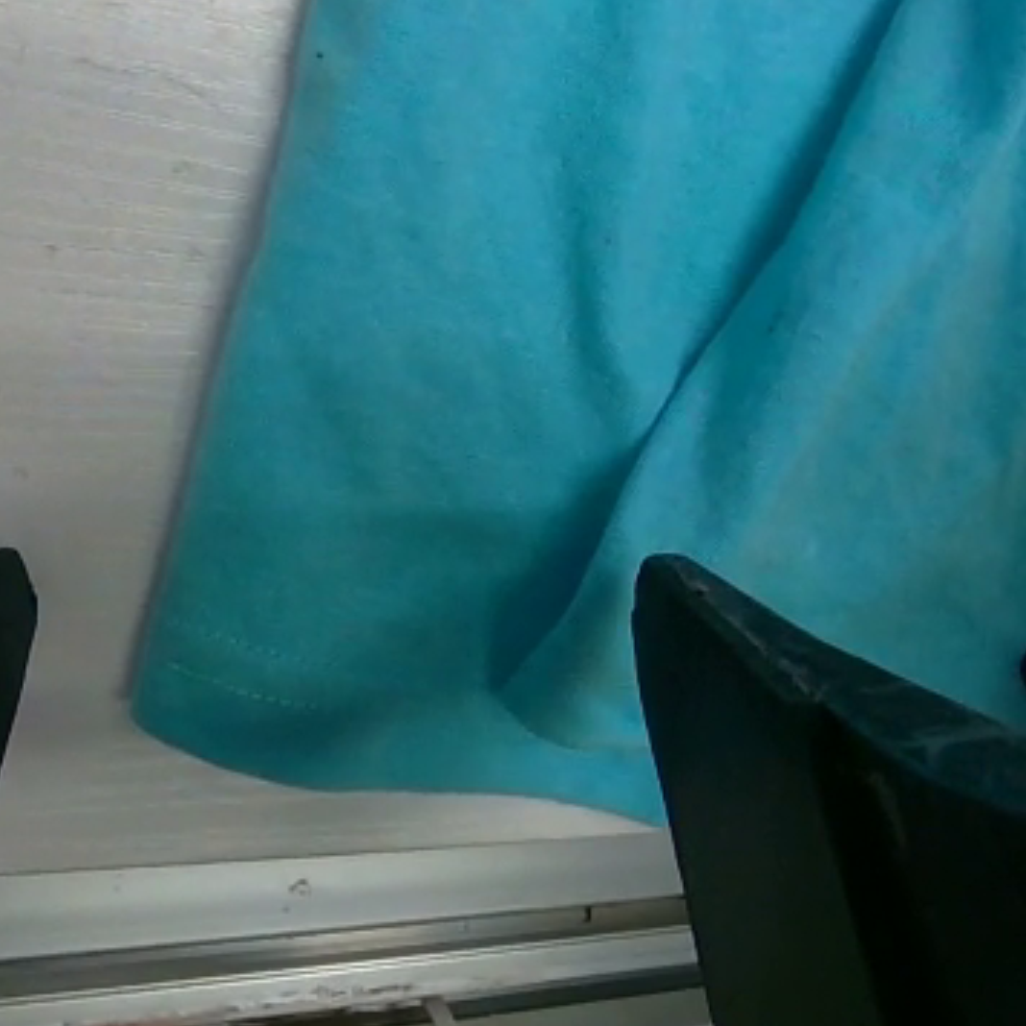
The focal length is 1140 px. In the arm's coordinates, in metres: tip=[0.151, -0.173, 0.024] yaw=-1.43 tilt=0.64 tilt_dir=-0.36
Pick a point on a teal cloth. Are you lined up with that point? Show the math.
Teal cloth: at (793, 183)
Going straight down, the gripper lands at: (307, 550)
Offset right in the image ~ 0.072 m
Offset up in the image ~ 0.047 m
Image right, in the arm's axes = (cos(yaw), sin(yaw)) = (cos(-1.43), sin(-1.43)) = (0.140, -0.990)
Image up, in the arm's axes = (-sin(yaw), cos(yaw)) = (0.990, 0.140)
Move = offset right * image right + offset up * image up = 0.072 * (0.140, -0.990) + 0.047 * (0.990, 0.140) = (0.057, -0.065) m
New position = tip + move = (0.151, -0.173) + (0.057, -0.065) = (0.208, -0.238) m
Length of the move = sqrt(0.057**2 + (-0.065)**2) = 0.086 m
Lined up (within 0.02 m)? 0.086 >= 0.02, so no
